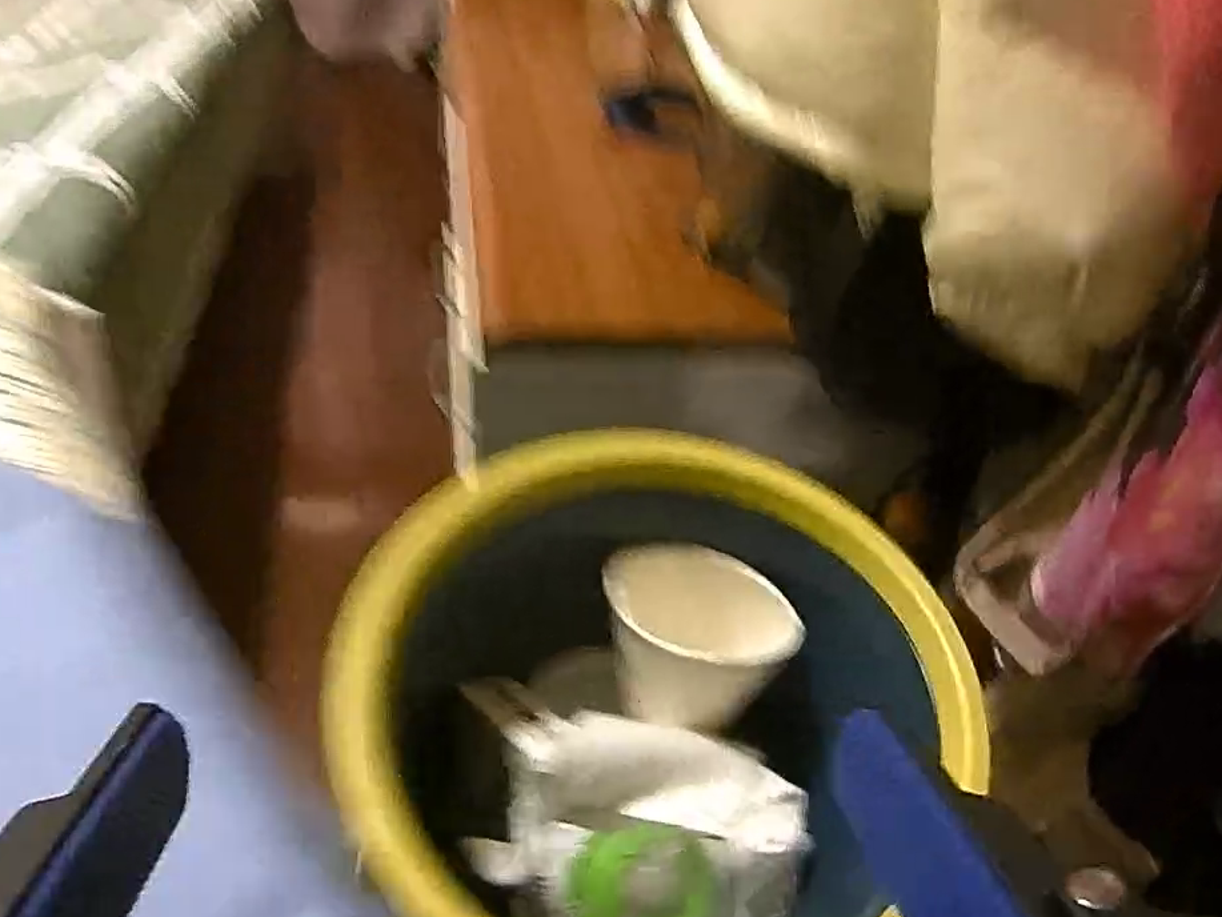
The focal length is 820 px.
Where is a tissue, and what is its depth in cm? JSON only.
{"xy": [682, 789], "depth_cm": 32.3}
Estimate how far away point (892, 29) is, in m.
0.247
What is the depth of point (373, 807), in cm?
22.4
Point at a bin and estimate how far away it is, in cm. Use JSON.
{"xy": [376, 601], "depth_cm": 27.6}
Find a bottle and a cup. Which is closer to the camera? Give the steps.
Bottle: pixel (636, 880), depth ≈ 27.6 cm
Cup: pixel (697, 635), depth ≈ 33.5 cm
Compare the depths: 27.6 < 33.5
Closer to the camera: bottle
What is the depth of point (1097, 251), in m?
0.213
